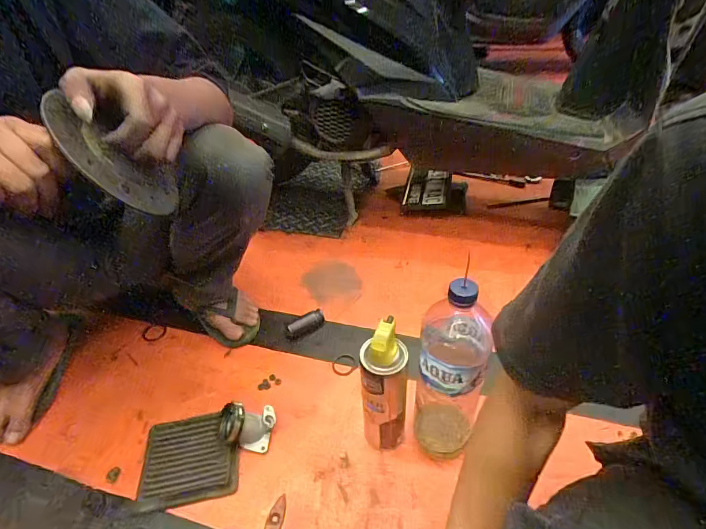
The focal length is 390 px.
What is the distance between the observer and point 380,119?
91.5cm

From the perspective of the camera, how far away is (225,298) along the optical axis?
0.826 metres

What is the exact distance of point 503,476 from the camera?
0.355m

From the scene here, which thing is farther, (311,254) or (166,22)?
(311,254)

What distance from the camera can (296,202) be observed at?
1113 mm

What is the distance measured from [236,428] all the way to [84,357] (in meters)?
0.427

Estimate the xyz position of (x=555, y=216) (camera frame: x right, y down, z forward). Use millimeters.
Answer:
(602, -142, 1170)

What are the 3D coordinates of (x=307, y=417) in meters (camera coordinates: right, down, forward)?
(-0.077, 0.260, 0.667)

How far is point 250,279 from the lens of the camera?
925 mm

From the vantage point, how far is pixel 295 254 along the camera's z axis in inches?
38.60

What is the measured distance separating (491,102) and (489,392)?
806mm

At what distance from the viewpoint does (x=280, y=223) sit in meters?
1.151

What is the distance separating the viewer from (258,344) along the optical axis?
782 millimetres

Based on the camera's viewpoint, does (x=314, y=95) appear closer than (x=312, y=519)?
No

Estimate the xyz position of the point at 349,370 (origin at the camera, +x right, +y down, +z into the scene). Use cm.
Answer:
(-0.7, 19.6, 72.5)

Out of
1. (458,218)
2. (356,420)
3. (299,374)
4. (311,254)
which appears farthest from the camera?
(458,218)

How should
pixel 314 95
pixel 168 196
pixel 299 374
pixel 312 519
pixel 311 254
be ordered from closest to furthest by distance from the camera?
pixel 168 196 < pixel 312 519 < pixel 299 374 < pixel 314 95 < pixel 311 254

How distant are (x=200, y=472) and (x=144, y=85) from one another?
528 millimetres

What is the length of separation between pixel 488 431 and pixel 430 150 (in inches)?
32.94

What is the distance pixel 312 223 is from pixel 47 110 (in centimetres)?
80.3

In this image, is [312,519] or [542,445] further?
[312,519]

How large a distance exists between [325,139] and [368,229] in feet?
0.869

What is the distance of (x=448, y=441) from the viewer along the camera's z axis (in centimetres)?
58.1
